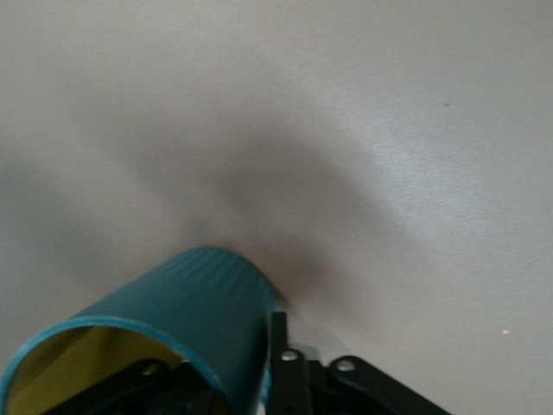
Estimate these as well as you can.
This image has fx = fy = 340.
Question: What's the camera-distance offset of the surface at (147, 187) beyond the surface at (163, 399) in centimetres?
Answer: approximately 8.3cm

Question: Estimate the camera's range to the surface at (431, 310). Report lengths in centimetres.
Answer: approximately 17.3cm

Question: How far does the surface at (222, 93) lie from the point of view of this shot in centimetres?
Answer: approximately 17.2cm

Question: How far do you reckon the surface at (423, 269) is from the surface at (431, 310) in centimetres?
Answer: approximately 2.3cm

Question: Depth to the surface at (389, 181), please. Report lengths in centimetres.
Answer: approximately 16.6cm

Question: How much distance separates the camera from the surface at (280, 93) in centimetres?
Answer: approximately 16.8cm

